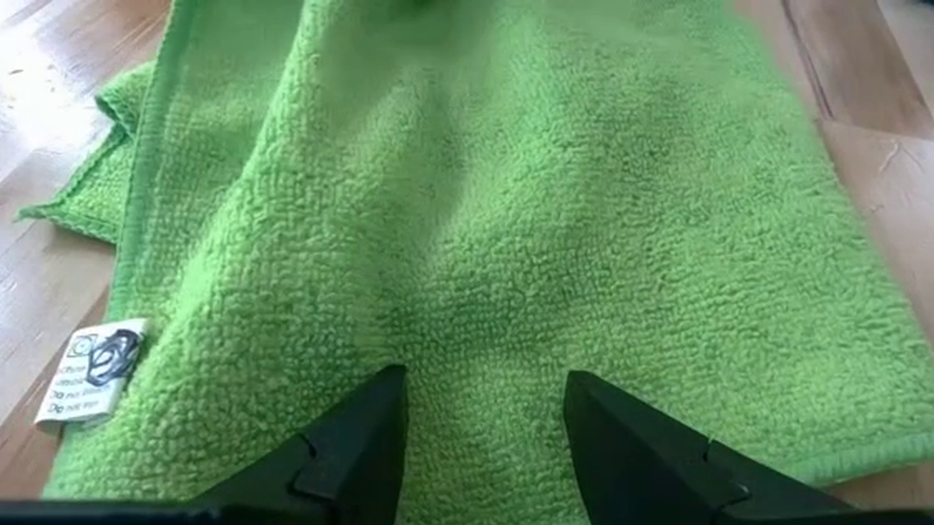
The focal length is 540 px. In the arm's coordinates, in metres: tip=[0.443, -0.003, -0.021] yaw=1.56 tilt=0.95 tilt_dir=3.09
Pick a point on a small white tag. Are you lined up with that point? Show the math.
Small white tag: at (97, 364)
Where the gripper would land if lowered vertically: (492, 410)
Error right in the picture ≈ -0.084 m
Error up in the picture ≈ 0.007 m
Picture right, in the arm's axes = (cos(yaw), sin(yaw)) = (cos(1.56), sin(1.56)) = (0.011, 1.000)
Picture up, in the arm's axes = (-sin(yaw), cos(yaw)) = (-1.000, 0.011)
Move = error right · picture right + error up · picture up = -0.084 · (0.011, 1.000) + 0.007 · (-1.000, 0.011) = (-0.008, -0.084) m
New position = tip + move = (0.443, -0.003) + (-0.008, -0.084) = (0.435, -0.087) m
Distance to move = √((-0.008)² + (-0.084)²) = 0.084 m
Lined up (within 0.02 m)? 0.084 ≥ 0.02, so no
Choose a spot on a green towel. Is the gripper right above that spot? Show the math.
Green towel: at (499, 193)
Where the gripper would land if lowered vertically: (492, 410)
Error right in the picture ≈ 0.003 m
Error up in the picture ≈ 0.056 m
Picture right, in the arm's axes = (cos(yaw), sin(yaw)) = (cos(1.56), sin(1.56)) = (0.011, 1.000)
Picture up, in the arm's axes = (-sin(yaw), cos(yaw)) = (-1.000, 0.011)
Move = error right · picture right + error up · picture up = 0.003 · (0.011, 1.000) + 0.056 · (-1.000, 0.011) = (-0.056, 0.004) m
New position = tip + move = (0.443, -0.003) + (-0.056, 0.004) = (0.387, 0.001) m
Distance to move = √((-0.056)² + 0.004²) = 0.056 m
Lined up (within 0.02 m)? 0.056 ≥ 0.02, so no
